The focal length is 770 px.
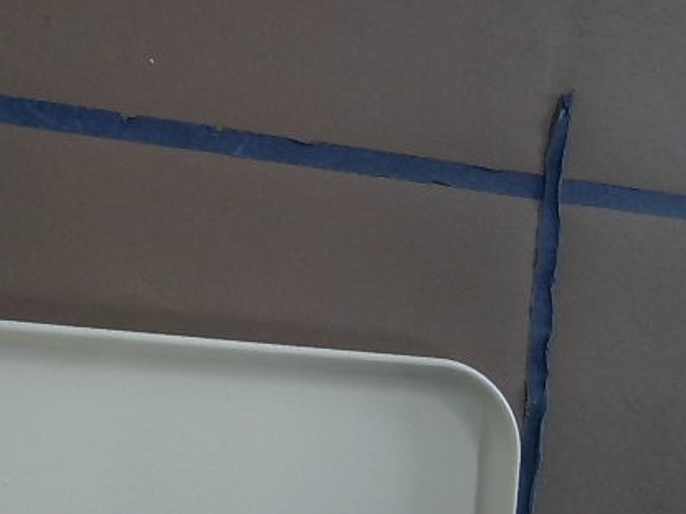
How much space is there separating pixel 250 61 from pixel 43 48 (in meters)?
0.073

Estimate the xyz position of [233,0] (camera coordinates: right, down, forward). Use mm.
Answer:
(-40, -94, 287)

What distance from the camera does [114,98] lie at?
0.891 ft

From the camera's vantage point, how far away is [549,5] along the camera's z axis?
0.322 m

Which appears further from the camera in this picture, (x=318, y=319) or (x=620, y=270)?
(x=620, y=270)

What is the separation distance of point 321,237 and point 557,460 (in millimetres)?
130

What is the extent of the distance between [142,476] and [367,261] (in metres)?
0.114

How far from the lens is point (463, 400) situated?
294 mm

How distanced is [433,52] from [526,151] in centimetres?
5.4

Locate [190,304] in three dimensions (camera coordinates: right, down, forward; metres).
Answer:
(-0.055, 0.017, 0.273)

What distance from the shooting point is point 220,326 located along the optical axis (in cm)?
27.5

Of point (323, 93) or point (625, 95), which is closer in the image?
point (323, 93)

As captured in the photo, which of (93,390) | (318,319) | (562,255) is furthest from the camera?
(562,255)

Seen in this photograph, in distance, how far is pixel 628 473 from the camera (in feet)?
1.039

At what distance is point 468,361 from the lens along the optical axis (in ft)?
0.987

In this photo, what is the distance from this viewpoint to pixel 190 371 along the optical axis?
0.883 ft

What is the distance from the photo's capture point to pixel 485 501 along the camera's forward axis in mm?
294

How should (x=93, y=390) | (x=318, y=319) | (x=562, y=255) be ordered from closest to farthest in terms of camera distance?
1. (x=93, y=390)
2. (x=318, y=319)
3. (x=562, y=255)

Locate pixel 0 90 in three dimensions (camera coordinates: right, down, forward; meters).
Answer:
(-0.118, -0.058, 0.261)

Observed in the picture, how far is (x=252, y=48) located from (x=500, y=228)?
118mm

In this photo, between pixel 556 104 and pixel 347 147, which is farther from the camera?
pixel 556 104

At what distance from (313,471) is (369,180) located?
11.1 centimetres

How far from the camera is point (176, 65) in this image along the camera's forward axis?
0.914ft
